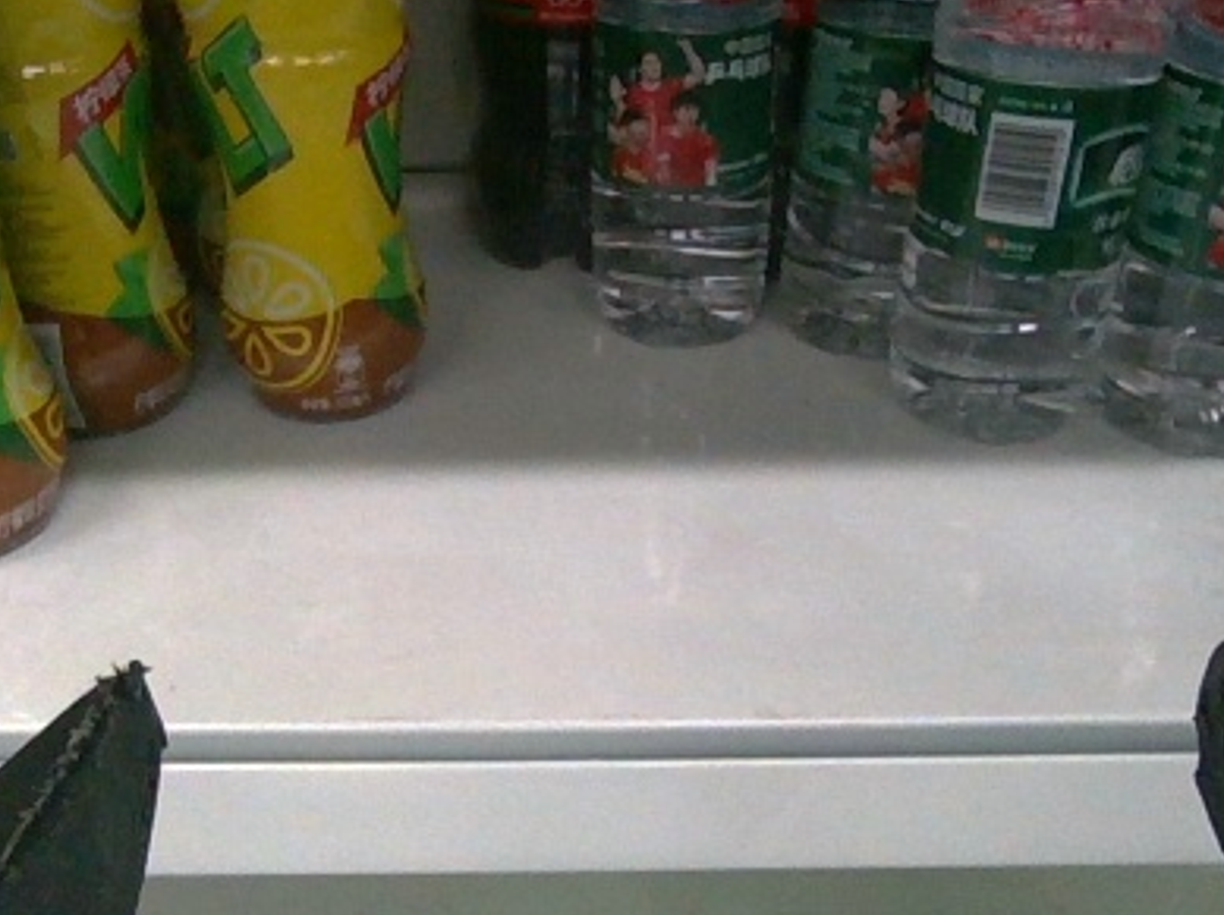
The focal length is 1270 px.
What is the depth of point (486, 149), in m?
0.508
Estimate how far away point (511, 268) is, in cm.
52.6
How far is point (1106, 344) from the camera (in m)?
0.400
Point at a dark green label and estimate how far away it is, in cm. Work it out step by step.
Location: (1027, 177)
Endpoints: (926, 160), (1133, 183)
Size in the image = sqrt((1133 - 926)^2 + (183 - 160)^2) = 208 px
True size: about 5.8 cm
Depth = focal length * true size / size in the image = 1270 * 5.8 / 208 = 35.4 cm
